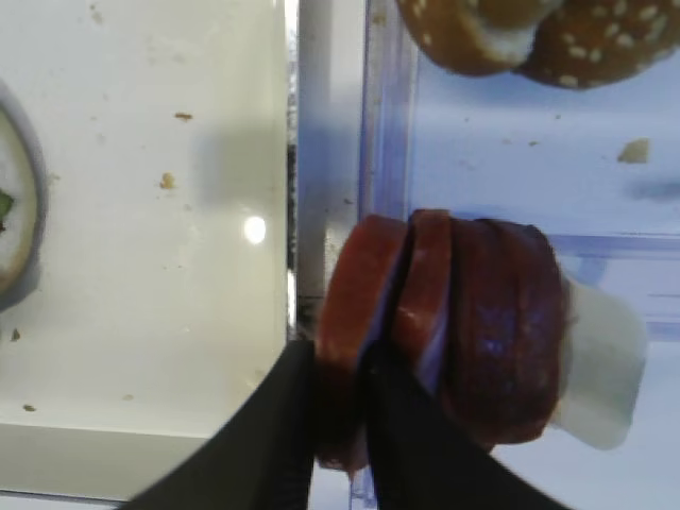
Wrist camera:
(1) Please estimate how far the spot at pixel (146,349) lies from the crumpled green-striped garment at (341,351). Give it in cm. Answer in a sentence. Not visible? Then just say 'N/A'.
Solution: N/A
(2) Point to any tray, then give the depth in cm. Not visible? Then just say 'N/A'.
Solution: (129,267), 17.7 cm
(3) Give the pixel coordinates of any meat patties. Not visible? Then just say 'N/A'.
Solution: (487,330)
